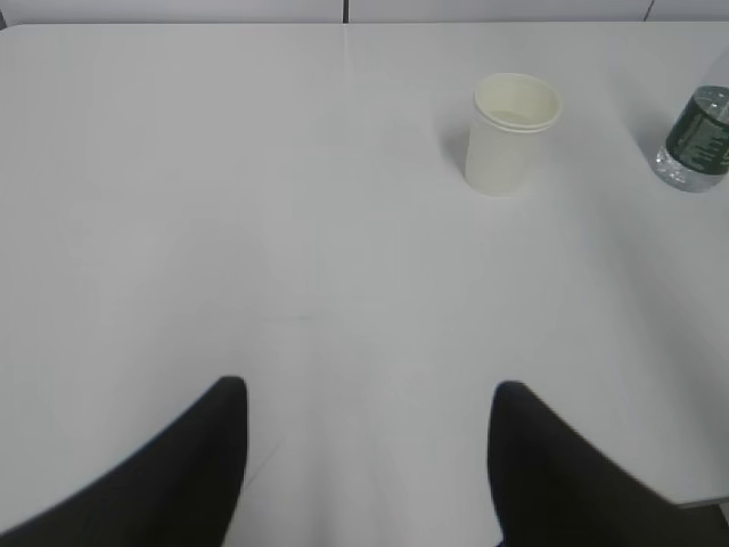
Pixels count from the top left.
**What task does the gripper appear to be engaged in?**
Possibly approaching an object to grasp

**I'd like to know the distance between the spot at pixel (136,231) and the spot at pixel (473,164). In centimeters, please. Answer in JSON.**
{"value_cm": 28.7}

**Could you tell me how far apart the spot at pixel (312,515) and the cup located at (513,133) really are in centimeters? Answer in JSON.**
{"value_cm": 30.5}

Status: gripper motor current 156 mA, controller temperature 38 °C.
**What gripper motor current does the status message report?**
156 mA

**The cup located at (513,133) — depth in centimeters? Answer in JSON.**
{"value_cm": 43.7}

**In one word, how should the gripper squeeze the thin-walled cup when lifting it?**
Gently

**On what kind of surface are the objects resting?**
A plain white tabletop

